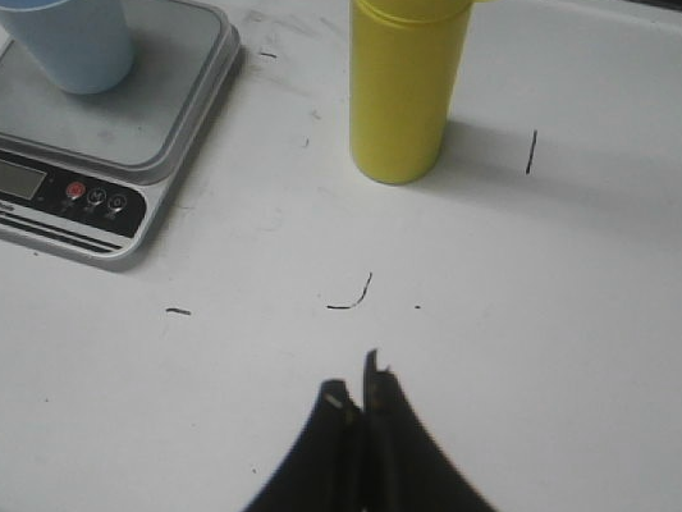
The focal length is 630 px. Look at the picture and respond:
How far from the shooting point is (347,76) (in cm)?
47.1

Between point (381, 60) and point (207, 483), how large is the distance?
24.3 cm

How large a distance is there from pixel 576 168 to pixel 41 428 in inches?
14.76

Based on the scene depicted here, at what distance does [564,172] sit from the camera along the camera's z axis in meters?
0.435

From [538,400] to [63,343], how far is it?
0.927 feet

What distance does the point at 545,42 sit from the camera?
486 mm

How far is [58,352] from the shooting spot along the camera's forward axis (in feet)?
1.247

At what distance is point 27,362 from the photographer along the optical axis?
0.378 metres

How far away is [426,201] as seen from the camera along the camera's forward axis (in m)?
0.425

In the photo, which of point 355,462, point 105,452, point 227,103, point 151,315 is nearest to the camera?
point 355,462

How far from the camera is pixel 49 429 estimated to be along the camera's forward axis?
1.182 feet

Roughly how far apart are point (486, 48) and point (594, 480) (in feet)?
1.035

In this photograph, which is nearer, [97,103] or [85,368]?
[85,368]

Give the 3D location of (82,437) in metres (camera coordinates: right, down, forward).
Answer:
(-0.145, 0.102, 0.359)

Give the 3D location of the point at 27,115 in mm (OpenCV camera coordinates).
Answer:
(-202, -90, 411)

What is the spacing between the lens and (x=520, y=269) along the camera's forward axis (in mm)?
403

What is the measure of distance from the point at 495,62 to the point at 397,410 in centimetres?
43.0

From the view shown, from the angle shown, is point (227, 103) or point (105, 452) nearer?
point (105, 452)

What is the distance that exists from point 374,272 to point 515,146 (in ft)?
0.461

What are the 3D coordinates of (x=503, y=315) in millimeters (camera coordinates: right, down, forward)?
(100, 37, 388)

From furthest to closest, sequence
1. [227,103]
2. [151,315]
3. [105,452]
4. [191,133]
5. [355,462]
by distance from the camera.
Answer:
[227,103] → [191,133] → [151,315] → [105,452] → [355,462]

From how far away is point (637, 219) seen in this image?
1.371 ft

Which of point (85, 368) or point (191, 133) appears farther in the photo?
point (191, 133)
